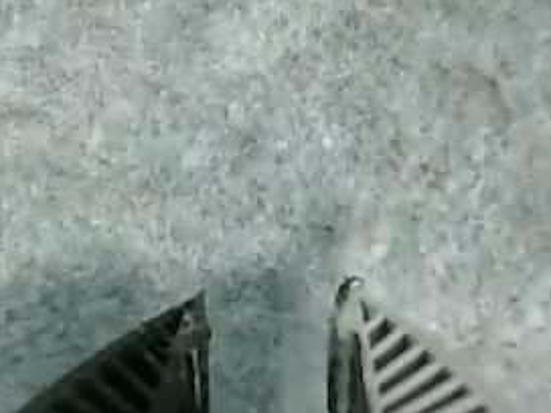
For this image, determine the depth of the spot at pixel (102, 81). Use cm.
14 centimeters, roughly.
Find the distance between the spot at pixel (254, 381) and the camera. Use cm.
Maybe 14 centimeters.
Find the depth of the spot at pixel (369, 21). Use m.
The depth is 0.13 meters.
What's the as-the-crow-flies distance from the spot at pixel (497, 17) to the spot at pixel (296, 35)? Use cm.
approx 3 centimeters
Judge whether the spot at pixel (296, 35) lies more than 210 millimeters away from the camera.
no
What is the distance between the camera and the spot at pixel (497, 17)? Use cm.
Maybe 13 centimeters.
